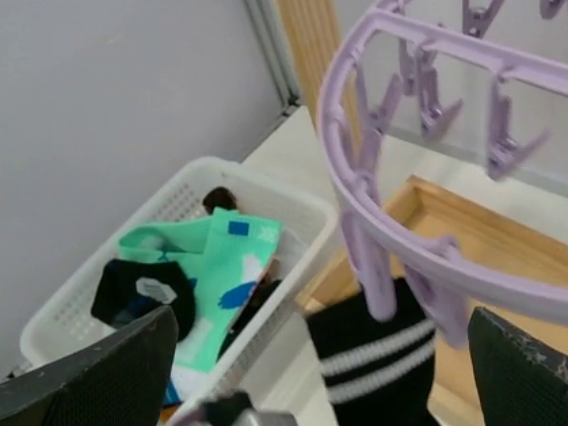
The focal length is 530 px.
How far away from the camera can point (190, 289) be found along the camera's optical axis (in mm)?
633

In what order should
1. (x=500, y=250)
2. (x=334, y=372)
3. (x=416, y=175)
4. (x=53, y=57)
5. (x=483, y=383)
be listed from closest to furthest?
(x=483, y=383) → (x=334, y=372) → (x=500, y=250) → (x=53, y=57) → (x=416, y=175)

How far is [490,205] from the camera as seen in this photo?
0.702 meters

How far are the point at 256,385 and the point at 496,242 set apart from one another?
344 mm

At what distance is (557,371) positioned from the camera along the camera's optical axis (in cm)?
9.2

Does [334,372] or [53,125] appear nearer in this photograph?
[334,372]

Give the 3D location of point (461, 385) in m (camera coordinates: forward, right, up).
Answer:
(0.550, 0.193, -0.187)

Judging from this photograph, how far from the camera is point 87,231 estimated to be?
2.734 feet

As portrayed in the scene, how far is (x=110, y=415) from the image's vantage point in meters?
0.105

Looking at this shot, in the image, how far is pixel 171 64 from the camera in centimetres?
83.2

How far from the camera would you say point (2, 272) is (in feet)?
2.498

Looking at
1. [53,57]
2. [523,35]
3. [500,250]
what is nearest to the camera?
[523,35]

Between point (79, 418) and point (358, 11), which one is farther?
point (358, 11)

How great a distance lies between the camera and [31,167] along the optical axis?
740mm

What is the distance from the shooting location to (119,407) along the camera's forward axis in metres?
0.109

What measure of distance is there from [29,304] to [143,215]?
23.9 cm

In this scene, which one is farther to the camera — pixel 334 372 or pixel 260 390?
pixel 260 390

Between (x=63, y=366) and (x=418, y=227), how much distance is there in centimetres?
64.3

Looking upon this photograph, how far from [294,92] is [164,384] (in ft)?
2.962

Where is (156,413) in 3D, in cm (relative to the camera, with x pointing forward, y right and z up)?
(13.2, -3.2, -5.0)

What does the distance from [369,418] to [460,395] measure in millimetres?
305

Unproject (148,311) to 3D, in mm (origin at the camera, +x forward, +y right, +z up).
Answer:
(587, -146, -108)

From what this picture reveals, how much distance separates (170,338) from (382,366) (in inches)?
6.46
